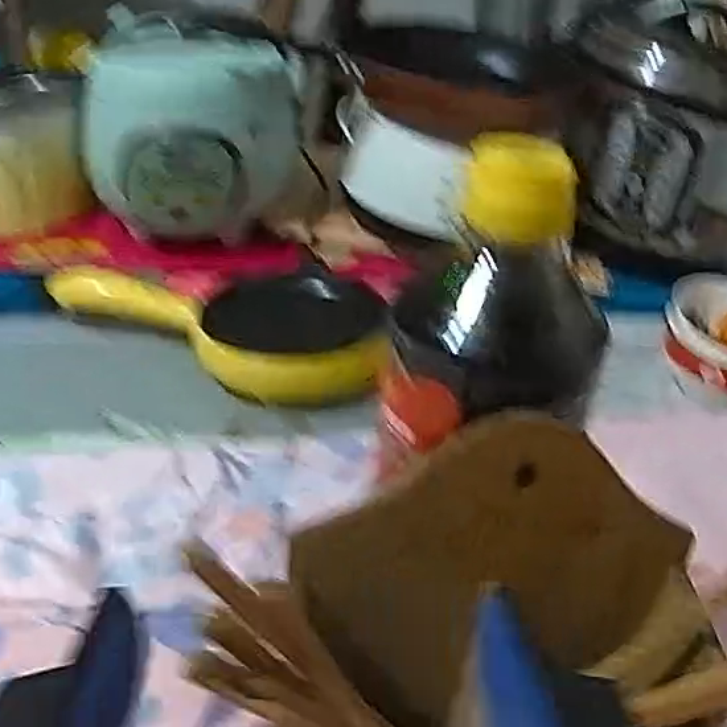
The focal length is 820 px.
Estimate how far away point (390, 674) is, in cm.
28.7
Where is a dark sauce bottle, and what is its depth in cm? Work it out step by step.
Location: (502, 329)
Opposite edges: (485, 135), (495, 412)
Span in the image = √((495 - 485)² + (412 - 135)²) = 277 px
True span ≈ 8.5 cm
Depth = focal length × true span / span in the image = 820 × 8.5 / 277 = 25.2 cm
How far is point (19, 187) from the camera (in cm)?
76.6
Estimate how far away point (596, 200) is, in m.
0.79
